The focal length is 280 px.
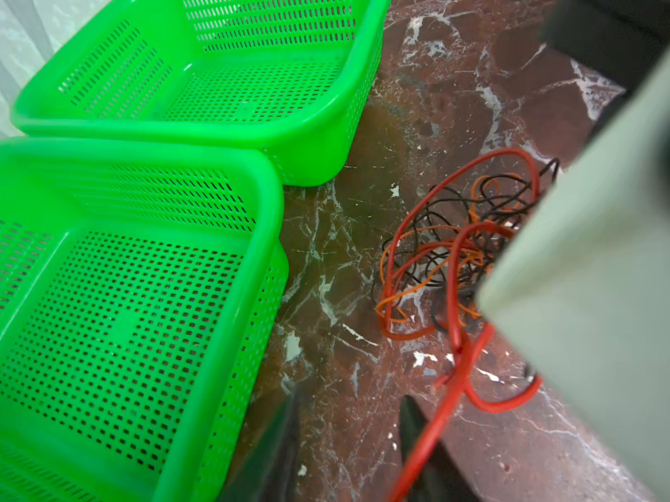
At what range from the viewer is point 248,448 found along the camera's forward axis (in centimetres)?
21.0

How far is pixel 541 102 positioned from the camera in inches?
9.98

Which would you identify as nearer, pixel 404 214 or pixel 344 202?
pixel 404 214

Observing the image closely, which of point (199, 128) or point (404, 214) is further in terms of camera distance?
point (404, 214)

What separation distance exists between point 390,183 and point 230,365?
19.8cm

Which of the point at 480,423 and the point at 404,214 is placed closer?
the point at 480,423

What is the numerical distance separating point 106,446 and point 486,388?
298 mm

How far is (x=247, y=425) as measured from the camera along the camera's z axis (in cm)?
21.7

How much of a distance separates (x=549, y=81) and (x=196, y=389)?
14.40 inches

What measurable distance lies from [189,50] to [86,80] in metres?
0.14

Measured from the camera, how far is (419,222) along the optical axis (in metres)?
0.24

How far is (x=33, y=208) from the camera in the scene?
32.9 cm

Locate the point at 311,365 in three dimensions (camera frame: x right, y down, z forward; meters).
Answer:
(-0.017, 0.083, 0.221)

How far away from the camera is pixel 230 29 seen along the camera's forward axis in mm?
390

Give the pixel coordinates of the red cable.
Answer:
(439, 426)

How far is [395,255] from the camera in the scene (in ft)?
0.77

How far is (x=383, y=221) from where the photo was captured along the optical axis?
252 mm

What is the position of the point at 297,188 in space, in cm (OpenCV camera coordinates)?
(-3.8, -6.1, 29.5)
